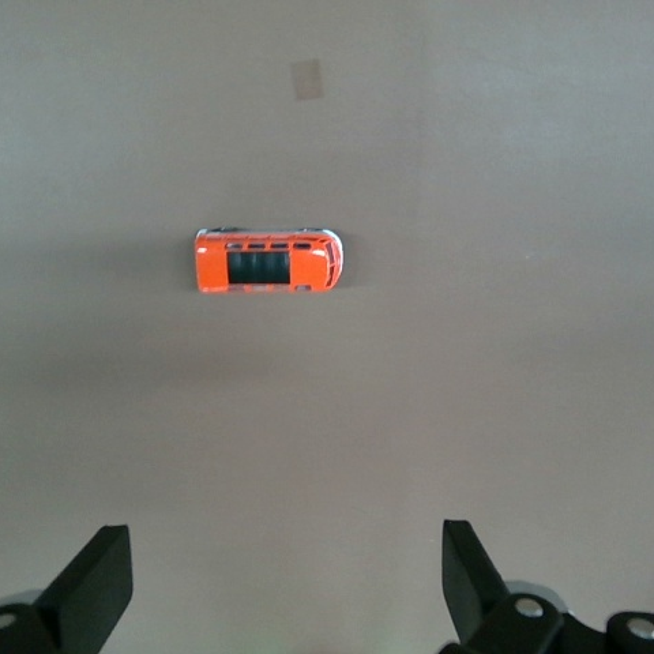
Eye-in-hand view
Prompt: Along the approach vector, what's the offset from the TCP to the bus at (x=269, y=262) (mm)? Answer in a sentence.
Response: In the gripper's forward direction, the gap from the tips to the bus at (x=269, y=262) measures 268 millimeters.

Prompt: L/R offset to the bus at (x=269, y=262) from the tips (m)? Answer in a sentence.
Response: The left/right displacement of the bus at (x=269, y=262) relative to the tool tip is 0.033 meters left.

